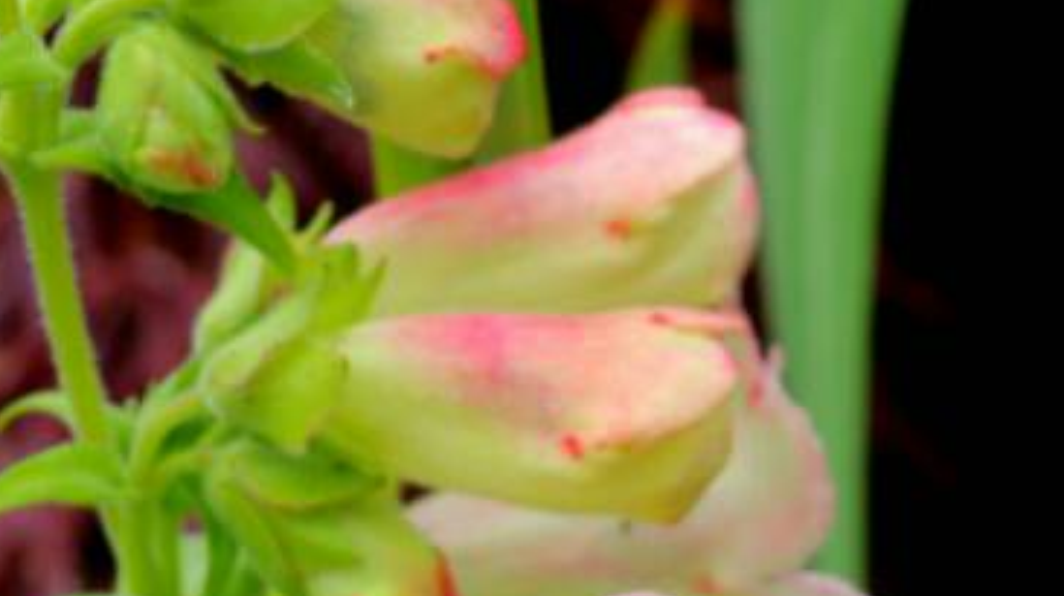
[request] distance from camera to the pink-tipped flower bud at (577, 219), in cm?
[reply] 27 cm.
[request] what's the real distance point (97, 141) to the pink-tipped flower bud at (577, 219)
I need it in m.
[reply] 0.03 m.
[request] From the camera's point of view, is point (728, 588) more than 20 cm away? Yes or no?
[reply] Yes.
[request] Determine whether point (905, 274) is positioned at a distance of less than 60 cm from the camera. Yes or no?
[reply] Yes.
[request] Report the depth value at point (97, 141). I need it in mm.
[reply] 254 mm.
